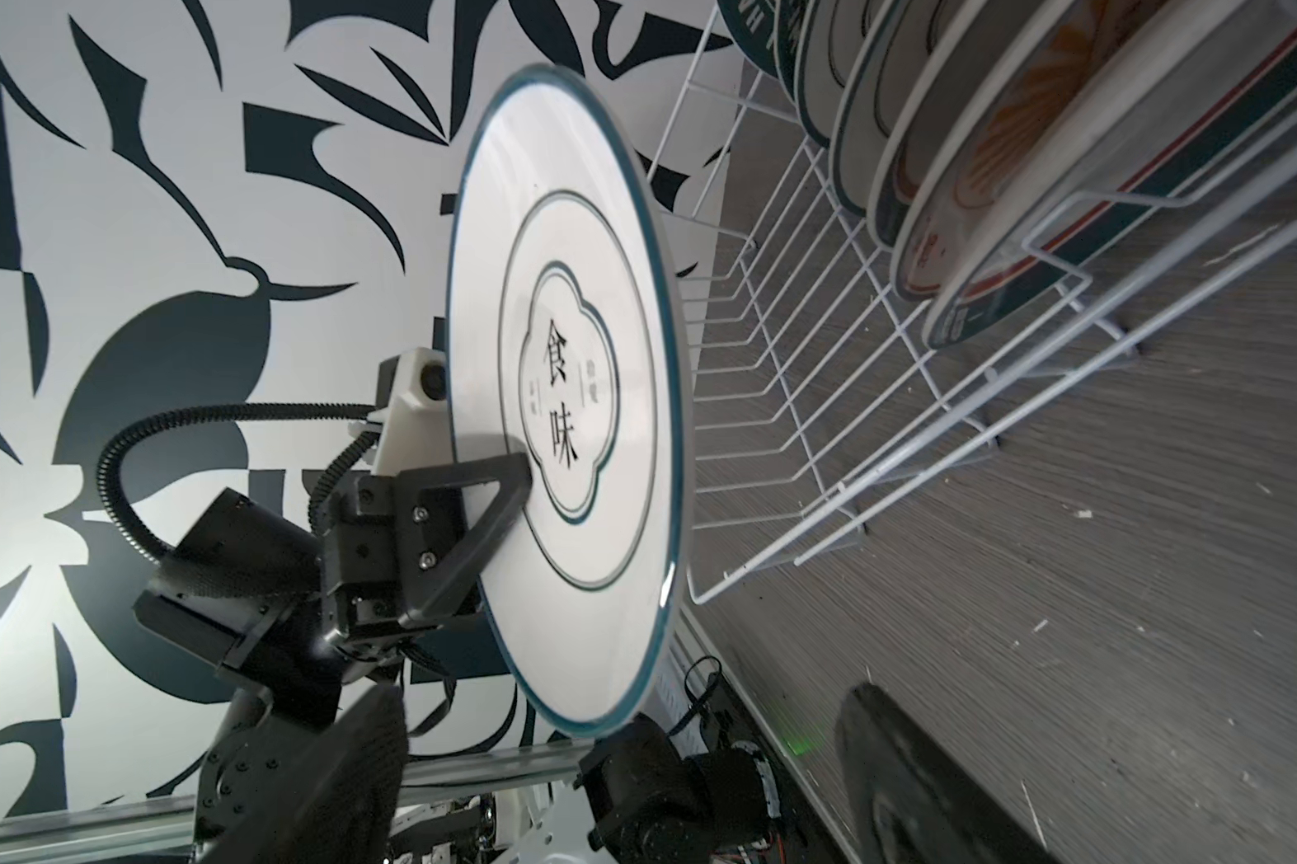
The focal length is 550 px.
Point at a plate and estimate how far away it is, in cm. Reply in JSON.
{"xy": [564, 311], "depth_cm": 19.4}
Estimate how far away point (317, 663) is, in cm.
30.8
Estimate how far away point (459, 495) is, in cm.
26.8
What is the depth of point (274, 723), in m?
0.29
